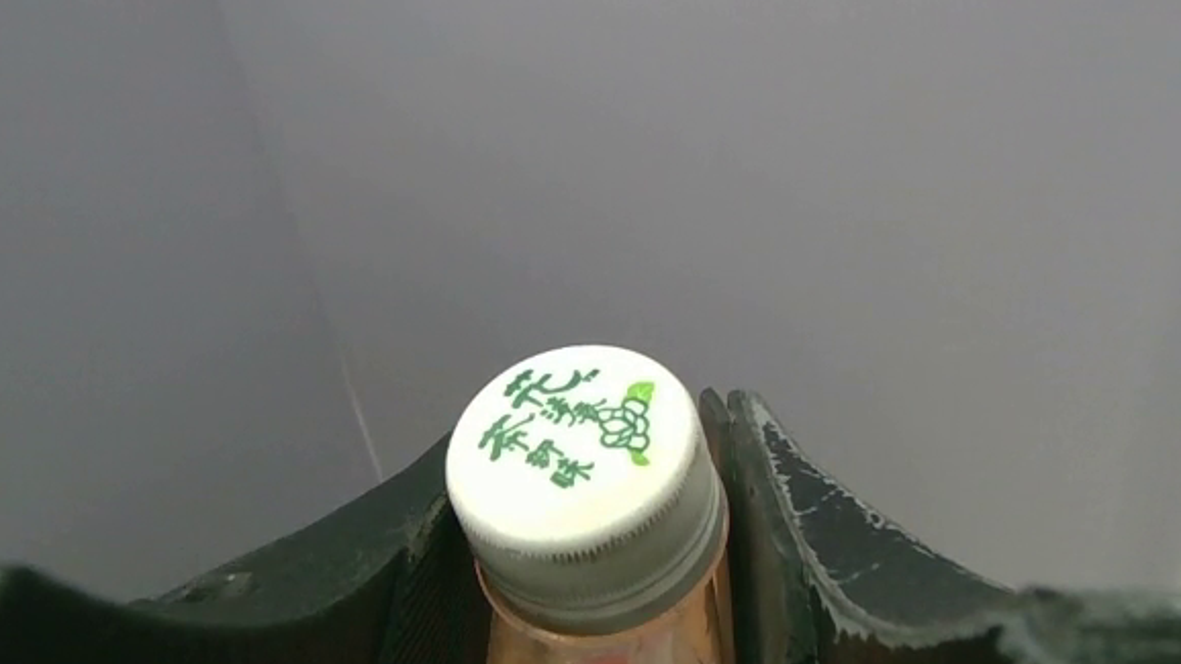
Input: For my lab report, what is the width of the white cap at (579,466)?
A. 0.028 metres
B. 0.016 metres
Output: A. 0.028 metres
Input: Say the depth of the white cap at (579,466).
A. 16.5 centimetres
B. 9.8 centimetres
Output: B. 9.8 centimetres
